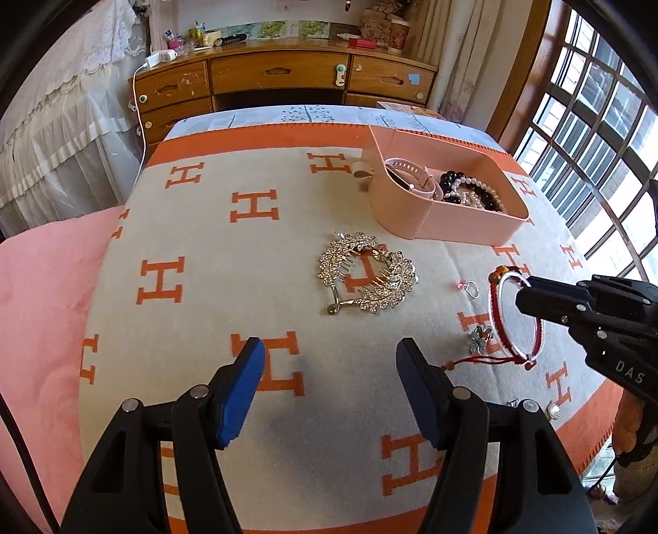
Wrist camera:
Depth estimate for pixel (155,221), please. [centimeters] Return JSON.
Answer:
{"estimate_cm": 20.8}
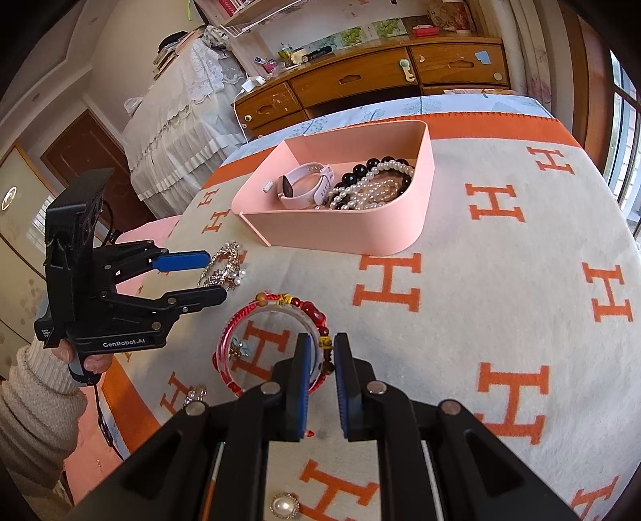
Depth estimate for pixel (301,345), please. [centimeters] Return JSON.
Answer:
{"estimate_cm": 10.6}
